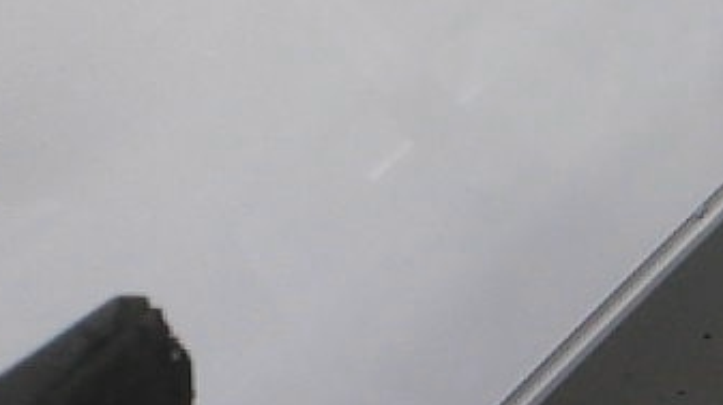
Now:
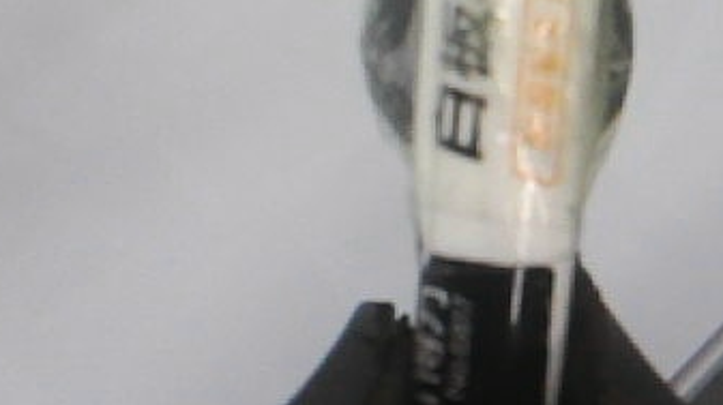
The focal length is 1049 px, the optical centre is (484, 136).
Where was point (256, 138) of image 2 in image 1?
[276, 18]
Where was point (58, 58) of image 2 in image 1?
out of view
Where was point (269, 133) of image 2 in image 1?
[288, 16]
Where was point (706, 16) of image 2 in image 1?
out of view
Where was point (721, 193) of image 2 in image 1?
[667, 124]
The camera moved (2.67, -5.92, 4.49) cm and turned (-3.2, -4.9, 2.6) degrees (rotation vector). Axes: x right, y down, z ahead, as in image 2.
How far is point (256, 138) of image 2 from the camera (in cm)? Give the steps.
In image 1: (276, 18)
Lens distortion: small
Corrected for the turn = (276, 18) rotated by (3.2, 4.9, -2.6) degrees = (360, -32)
Parallax in y = -32 - 138 = -170 px
Pixels from centre = -32 - 136 = -168 px
Depth = (focal length · move down - pixels from centre · move ahead) / parallax = (1049 · (-5.92) - (-168) · 4.49) / (-170) = (-6210.08 - (-754.32)) / (-170) = -5455.76 / (-170) = 32.1 cm
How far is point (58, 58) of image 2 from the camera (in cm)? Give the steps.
In image 1: out of view, so can't triangulate
Depth ≈ 28.6 cm
